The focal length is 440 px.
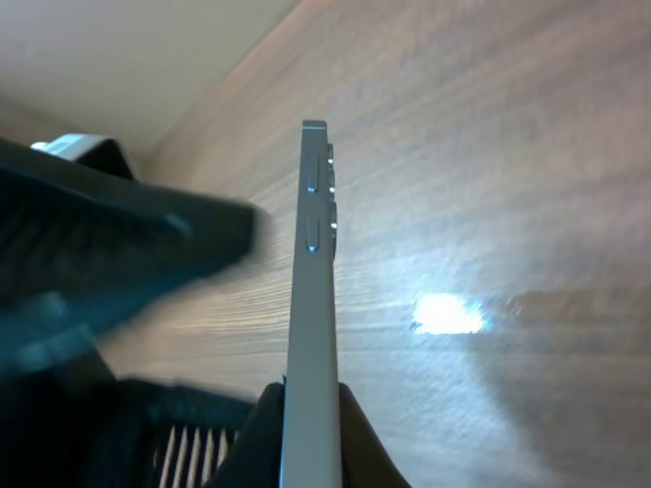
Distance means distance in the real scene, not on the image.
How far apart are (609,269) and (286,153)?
0.990 feet

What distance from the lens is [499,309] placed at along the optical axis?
0.207 m

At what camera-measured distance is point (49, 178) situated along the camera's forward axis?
85 mm

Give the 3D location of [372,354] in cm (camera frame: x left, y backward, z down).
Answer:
(-2.7, -25.8, 6.5)

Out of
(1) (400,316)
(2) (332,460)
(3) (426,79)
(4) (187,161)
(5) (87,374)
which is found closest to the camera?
(2) (332,460)

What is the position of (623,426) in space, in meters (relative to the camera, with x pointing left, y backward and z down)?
(-0.105, -0.158, 0.065)

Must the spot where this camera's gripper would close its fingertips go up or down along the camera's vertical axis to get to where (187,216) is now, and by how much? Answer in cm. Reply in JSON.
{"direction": "up", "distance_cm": 4.0}

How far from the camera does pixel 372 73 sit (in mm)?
349

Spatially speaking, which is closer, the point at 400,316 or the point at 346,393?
the point at 346,393

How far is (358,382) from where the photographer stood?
0.260 m

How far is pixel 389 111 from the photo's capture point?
0.317m

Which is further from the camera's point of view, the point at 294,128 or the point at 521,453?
the point at 294,128

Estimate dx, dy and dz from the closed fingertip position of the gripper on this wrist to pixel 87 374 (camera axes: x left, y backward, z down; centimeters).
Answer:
(7.6, -4.9, 0.9)

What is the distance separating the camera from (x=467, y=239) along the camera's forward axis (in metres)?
0.233

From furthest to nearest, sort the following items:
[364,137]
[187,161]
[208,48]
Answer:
[187,161], [208,48], [364,137]

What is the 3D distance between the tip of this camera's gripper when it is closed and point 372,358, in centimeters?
16.8

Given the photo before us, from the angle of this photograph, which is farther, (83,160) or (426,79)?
(426,79)

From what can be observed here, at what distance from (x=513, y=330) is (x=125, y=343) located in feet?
1.902

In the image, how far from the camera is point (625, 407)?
0.159 metres

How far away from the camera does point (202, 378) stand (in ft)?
1.347

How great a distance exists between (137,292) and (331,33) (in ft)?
1.358

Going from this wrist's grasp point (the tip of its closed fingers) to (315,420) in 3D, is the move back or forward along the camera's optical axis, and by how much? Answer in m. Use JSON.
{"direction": "back", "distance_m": 0.026}

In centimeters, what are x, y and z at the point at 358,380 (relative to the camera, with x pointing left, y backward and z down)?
(-1.9, -26.0, 8.0)

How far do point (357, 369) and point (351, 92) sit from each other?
0.733ft

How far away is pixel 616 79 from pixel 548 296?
0.102 m

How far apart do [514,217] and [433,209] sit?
51 millimetres

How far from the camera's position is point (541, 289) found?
0.195 meters
